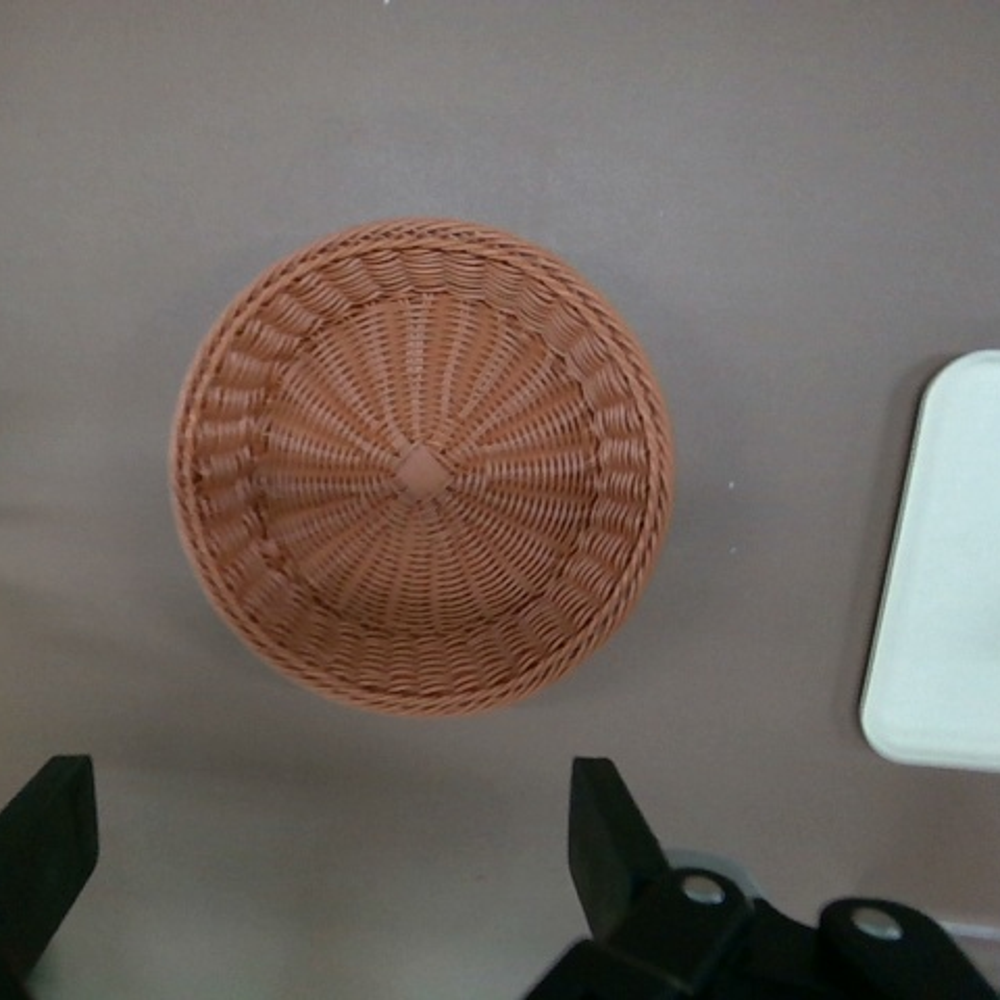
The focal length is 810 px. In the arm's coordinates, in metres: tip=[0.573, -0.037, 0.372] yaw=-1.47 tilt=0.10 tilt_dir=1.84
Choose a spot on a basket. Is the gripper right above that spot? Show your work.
Basket: pixel (423, 463)
Spot straight below the gripper: (432, 491)
Gap right in the picture ≈ -0.005 m
Gap up in the picture ≈ 0.019 m
Picture right, in the arm's axes = (cos(yaw), sin(yaw)) = (cos(-1.47), sin(-1.47)) = (0.101, -0.995)
Picture up, in the arm's axes = (-sin(yaw), cos(yaw)) = (0.995, 0.101)
Move = gap right * picture right + gap up * picture up = -0.005 * (0.101, -0.995) + 0.019 * (0.995, 0.101) = (0.018, 0.007) m
Goal = tip + move = (0.573, -0.037) + (0.018, 0.007) = (0.591, -0.030) m
Distance to move = sqrt(0.018^2 + 0.007^2) = 0.019 m
Lined up (within 0.02 m)? 0.019 < 0.02, so yes
